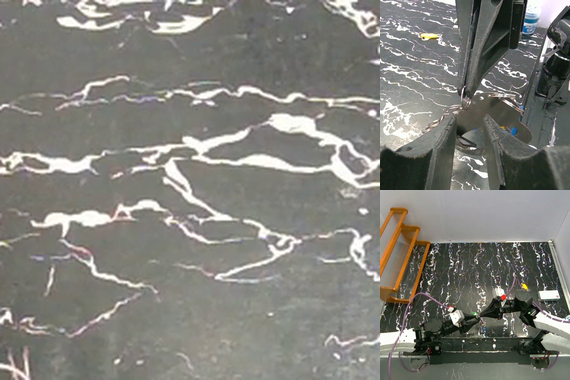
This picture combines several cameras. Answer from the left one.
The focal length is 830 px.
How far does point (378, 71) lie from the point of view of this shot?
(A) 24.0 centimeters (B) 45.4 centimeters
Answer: B
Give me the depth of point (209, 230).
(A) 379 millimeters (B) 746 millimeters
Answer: A
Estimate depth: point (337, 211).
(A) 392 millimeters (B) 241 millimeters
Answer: A
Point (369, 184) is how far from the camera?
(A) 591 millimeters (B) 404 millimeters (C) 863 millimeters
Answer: B
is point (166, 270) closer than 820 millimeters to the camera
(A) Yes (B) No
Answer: A
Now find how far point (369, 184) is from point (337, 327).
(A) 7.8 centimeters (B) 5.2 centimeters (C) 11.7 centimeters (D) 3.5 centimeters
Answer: A
